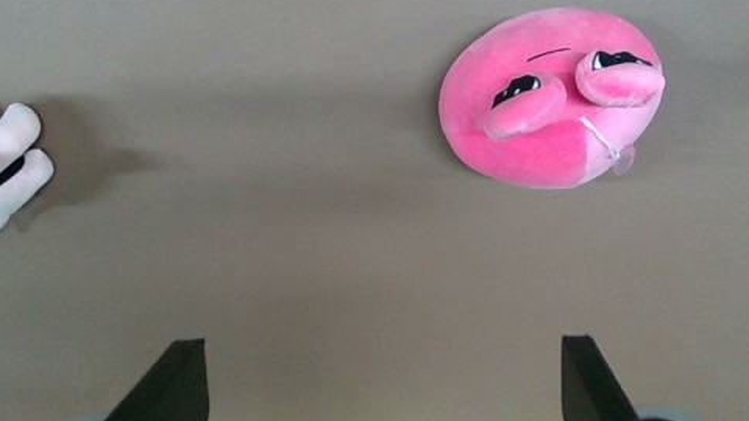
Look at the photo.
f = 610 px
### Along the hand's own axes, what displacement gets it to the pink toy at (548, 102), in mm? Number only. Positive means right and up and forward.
96, 49, 250

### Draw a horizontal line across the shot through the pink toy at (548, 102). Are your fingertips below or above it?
below

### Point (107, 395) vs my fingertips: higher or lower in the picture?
lower

